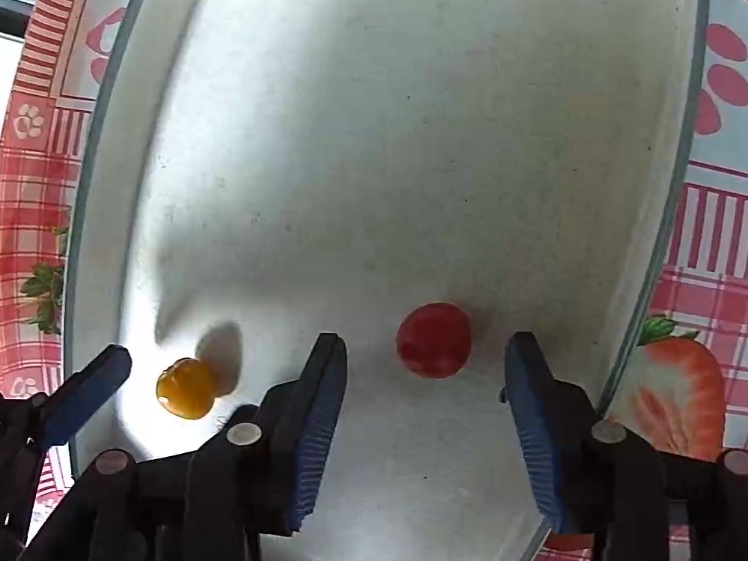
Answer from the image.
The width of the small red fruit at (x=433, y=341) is 0.022 metres.
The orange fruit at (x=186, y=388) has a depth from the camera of 0.148 metres.
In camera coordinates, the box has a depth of 0.143 metres.
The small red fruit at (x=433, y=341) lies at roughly 0.127 metres from the camera.
